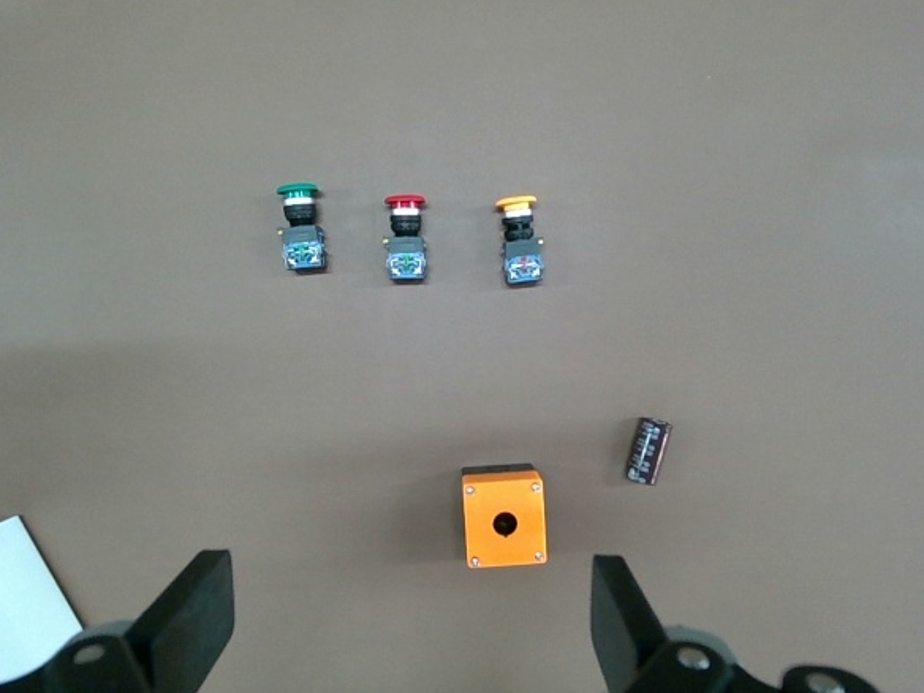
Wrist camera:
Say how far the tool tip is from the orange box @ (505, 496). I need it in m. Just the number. 0.396
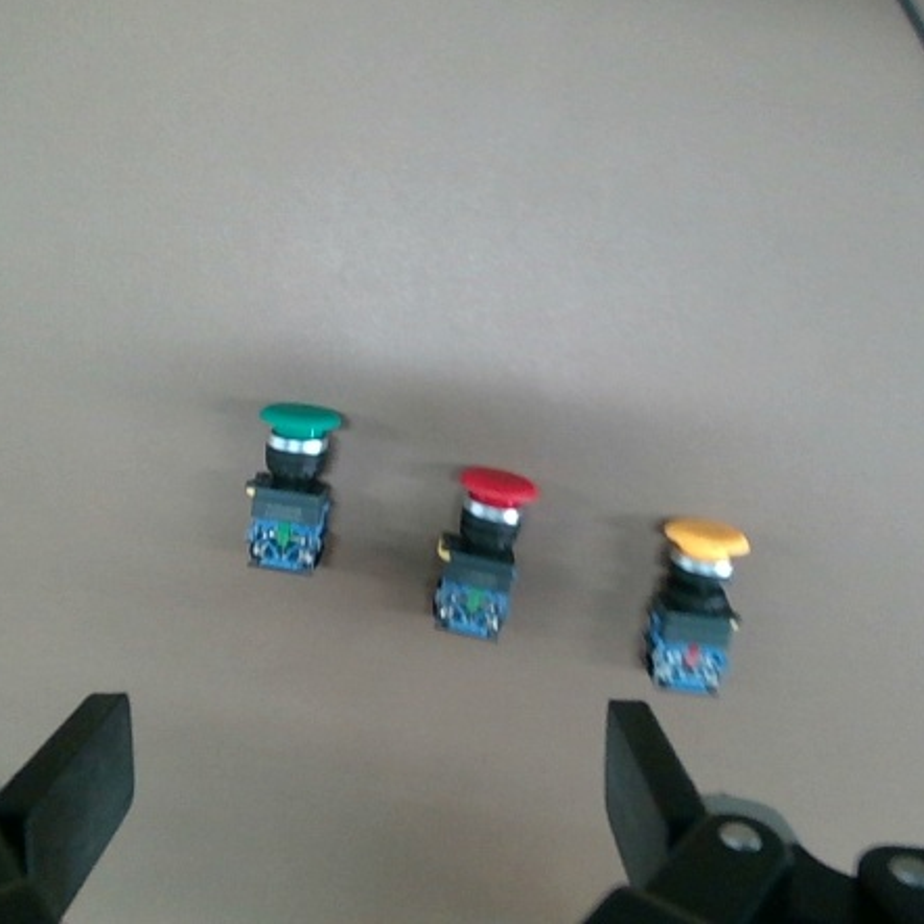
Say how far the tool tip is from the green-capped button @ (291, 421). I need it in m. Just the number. 0.226
